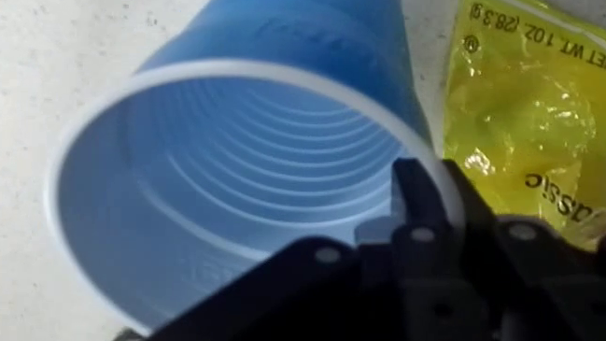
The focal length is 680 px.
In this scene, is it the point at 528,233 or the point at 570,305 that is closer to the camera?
the point at 570,305

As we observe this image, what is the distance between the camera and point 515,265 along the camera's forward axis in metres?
0.12

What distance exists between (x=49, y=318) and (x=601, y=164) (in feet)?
1.24

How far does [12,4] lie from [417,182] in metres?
0.22

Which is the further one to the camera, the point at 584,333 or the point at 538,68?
the point at 538,68

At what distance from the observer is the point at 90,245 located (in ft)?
0.57

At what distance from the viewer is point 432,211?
0.446 feet

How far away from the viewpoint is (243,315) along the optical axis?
0.10m

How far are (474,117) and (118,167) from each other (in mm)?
135

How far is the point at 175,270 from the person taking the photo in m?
0.19

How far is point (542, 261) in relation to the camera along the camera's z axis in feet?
0.38

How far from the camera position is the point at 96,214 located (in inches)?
6.94

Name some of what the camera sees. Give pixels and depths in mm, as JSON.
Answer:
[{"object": "yellow chip bag", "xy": [543, 110], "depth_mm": 239}]

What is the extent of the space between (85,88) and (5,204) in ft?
0.37

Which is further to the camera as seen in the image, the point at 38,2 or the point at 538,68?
the point at 38,2

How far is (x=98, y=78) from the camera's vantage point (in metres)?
0.32

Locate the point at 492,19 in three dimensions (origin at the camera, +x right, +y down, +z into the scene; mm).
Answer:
(69, -55, 244)

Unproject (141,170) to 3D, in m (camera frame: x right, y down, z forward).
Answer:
(-0.046, 0.000, 0.193)
